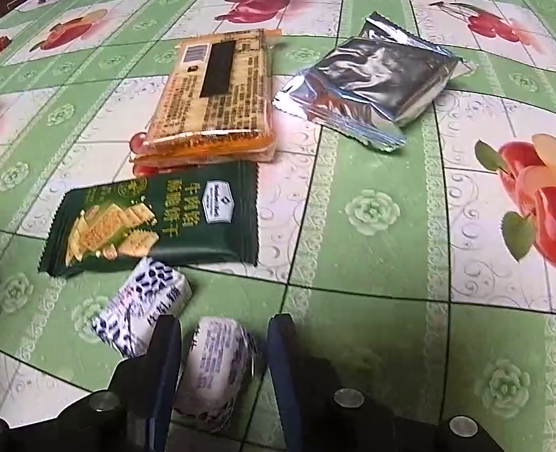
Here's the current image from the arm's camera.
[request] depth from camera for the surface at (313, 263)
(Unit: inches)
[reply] 6 inches.
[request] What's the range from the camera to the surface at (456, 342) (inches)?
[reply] 5 inches.
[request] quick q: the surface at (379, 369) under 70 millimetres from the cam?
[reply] No.
